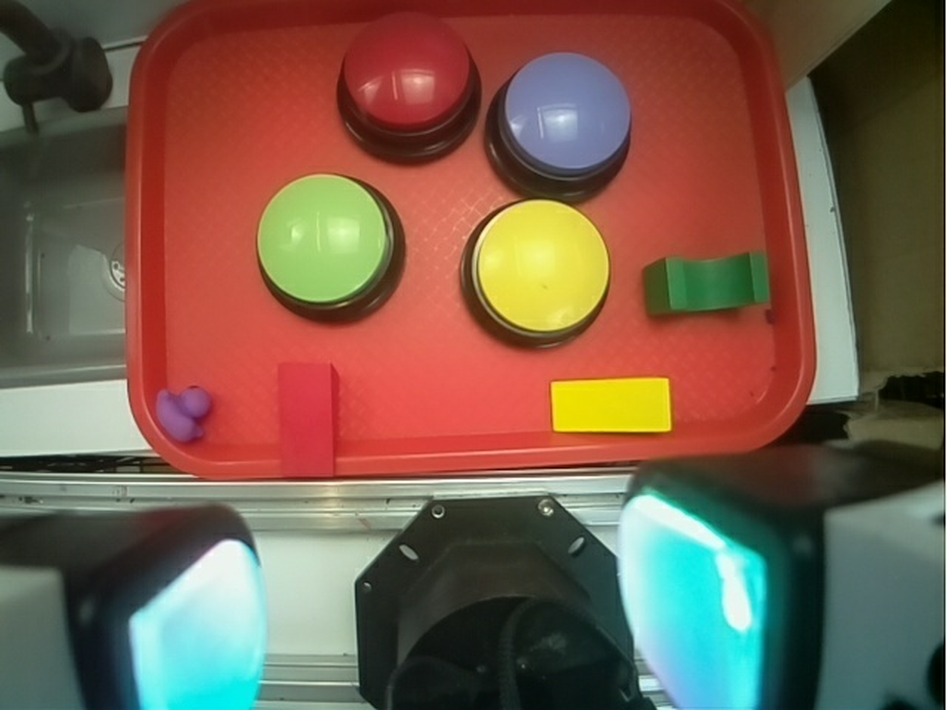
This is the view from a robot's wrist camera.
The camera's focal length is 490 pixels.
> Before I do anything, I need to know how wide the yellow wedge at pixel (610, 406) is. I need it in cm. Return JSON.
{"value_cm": 3.1}
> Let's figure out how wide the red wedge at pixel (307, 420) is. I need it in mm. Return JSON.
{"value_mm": 31}
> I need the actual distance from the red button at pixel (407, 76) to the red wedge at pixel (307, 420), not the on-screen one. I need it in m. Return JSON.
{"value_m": 0.201}
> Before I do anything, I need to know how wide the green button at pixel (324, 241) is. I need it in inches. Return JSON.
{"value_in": 2.9}
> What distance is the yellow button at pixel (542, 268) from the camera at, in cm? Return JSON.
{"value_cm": 26.4}
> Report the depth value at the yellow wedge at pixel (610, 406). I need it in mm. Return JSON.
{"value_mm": 280}
